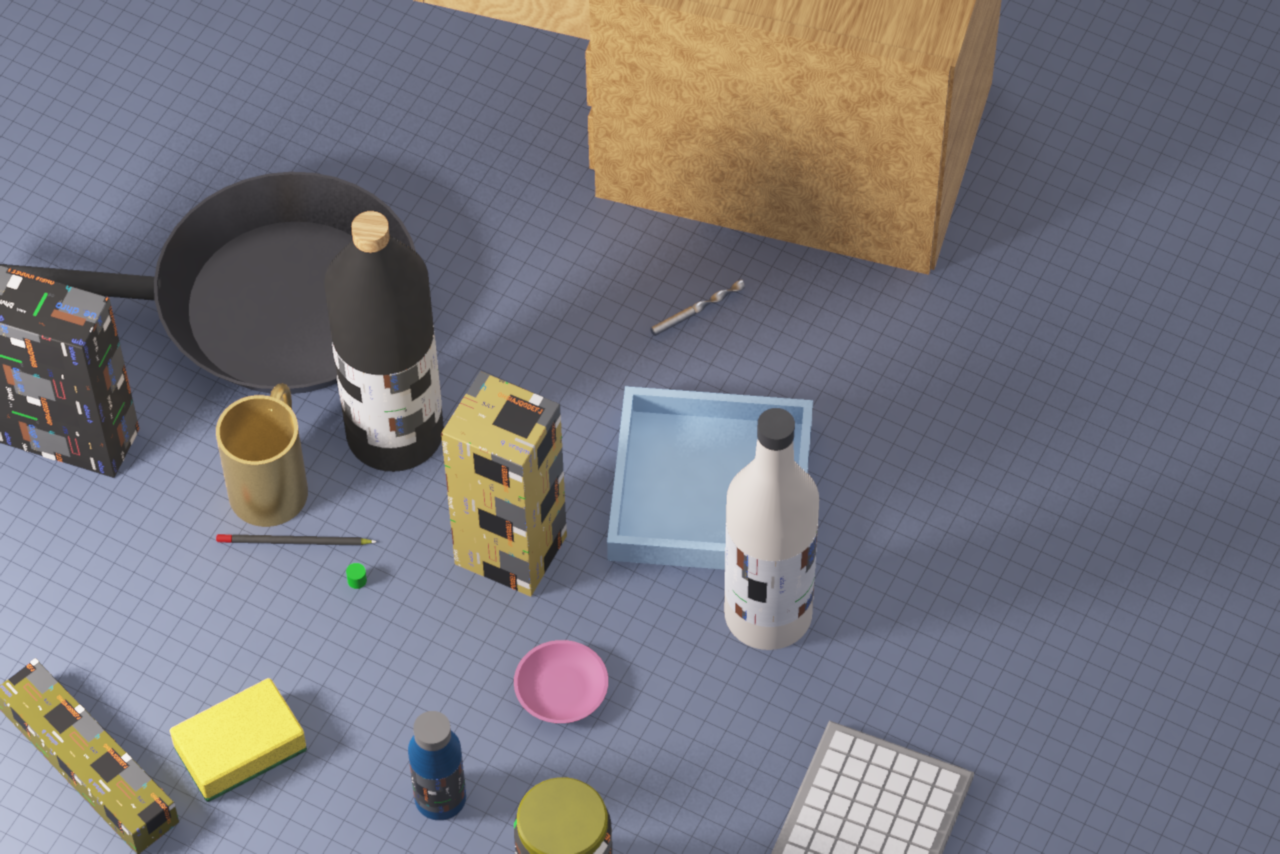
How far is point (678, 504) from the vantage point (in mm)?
3222

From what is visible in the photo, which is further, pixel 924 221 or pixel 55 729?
pixel 924 221

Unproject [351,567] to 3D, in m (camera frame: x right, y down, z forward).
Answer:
(-0.250, 0.122, 3.174)

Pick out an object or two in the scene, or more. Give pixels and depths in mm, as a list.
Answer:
- tray [686, 471]: 3241 mm
- bottle [771, 541]: 2993 mm

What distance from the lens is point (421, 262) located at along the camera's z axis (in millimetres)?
3076

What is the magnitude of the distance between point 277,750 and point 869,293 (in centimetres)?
70.4

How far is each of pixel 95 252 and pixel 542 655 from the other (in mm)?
602

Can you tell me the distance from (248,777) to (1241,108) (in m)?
1.142

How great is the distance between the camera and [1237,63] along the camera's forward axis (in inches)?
137.23

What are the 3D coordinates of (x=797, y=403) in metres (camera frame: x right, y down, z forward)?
(0.140, -0.021, 3.245)

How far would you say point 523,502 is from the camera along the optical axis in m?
3.044

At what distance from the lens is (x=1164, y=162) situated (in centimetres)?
342.3

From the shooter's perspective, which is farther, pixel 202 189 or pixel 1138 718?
pixel 202 189

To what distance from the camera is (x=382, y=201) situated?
10.995 ft

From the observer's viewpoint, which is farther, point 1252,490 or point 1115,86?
point 1115,86

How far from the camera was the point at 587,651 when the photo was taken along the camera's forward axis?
313.0 cm

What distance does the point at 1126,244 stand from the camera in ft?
11.066

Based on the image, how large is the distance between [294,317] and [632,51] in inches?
15.90
